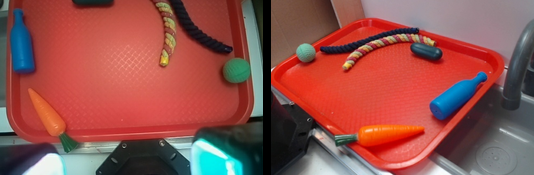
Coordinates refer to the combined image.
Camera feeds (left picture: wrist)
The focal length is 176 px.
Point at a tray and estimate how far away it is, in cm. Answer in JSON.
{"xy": [128, 94], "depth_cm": 29.5}
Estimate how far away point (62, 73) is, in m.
0.294
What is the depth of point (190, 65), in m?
0.302
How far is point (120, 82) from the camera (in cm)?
29.6
